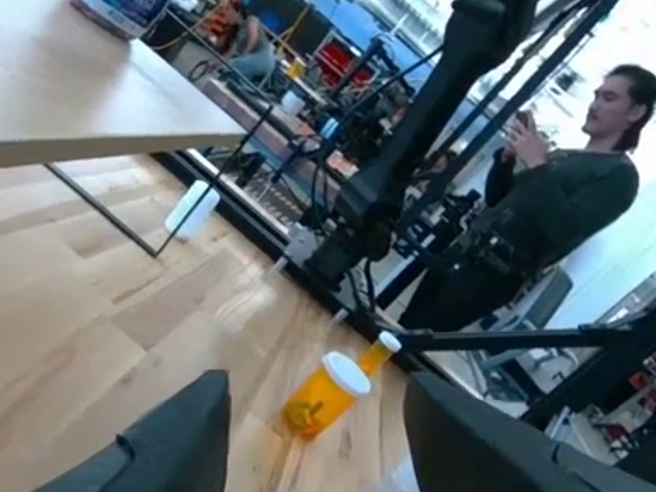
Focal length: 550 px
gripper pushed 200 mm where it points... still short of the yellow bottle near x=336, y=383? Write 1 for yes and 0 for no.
1
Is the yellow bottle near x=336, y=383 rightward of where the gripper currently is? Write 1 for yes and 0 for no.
1
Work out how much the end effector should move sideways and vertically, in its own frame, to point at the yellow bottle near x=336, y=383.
35 mm to the right and 152 mm down
